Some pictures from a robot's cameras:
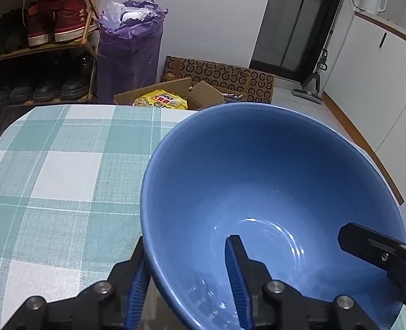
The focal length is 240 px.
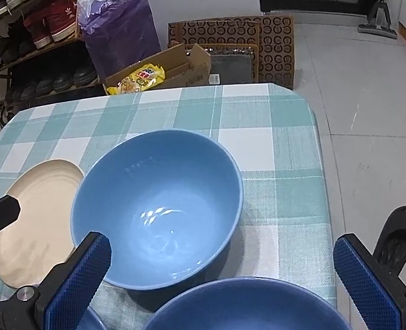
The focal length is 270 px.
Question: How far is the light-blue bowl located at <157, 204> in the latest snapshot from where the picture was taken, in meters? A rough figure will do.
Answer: 0.33 m.

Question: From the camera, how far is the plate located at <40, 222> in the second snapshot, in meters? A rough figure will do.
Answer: 0.34 m.

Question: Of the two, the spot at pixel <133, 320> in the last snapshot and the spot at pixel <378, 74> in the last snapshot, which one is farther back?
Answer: The spot at pixel <378, 74> in the last snapshot.

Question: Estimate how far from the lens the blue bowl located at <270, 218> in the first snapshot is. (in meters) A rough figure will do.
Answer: 0.19 m.

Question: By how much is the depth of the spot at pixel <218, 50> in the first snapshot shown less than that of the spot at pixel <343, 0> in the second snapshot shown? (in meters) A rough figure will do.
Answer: 0.37 m.

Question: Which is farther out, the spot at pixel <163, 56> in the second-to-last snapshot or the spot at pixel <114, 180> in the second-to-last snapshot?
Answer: The spot at pixel <163, 56> in the second-to-last snapshot.

